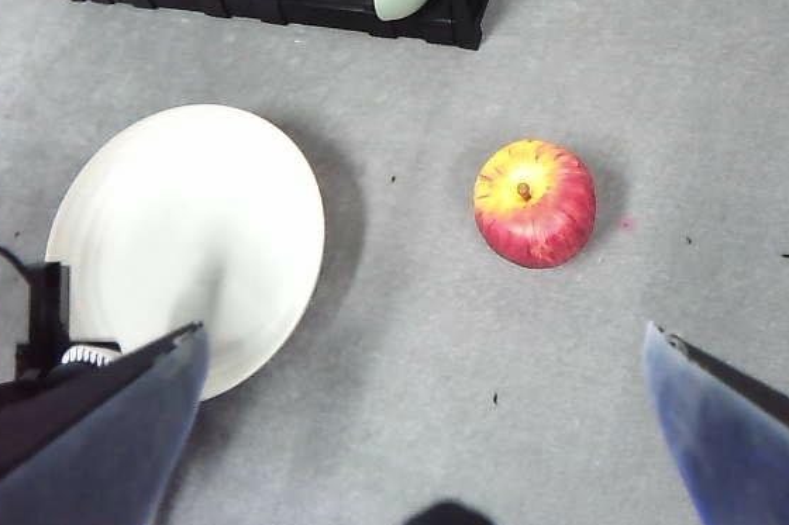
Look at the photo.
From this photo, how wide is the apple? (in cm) 6.6 cm.
